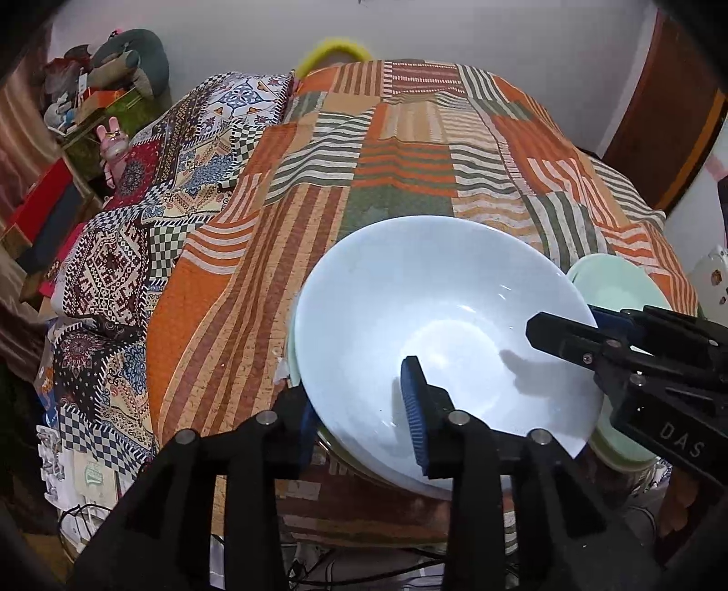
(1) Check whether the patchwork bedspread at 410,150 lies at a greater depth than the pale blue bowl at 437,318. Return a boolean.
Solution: true
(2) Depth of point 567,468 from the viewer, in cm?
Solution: 4.7 cm
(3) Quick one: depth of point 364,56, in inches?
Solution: 40.1 in
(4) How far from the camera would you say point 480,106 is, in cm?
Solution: 44.9 cm
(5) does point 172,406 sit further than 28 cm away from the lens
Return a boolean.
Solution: false
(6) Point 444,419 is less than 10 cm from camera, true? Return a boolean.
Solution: true
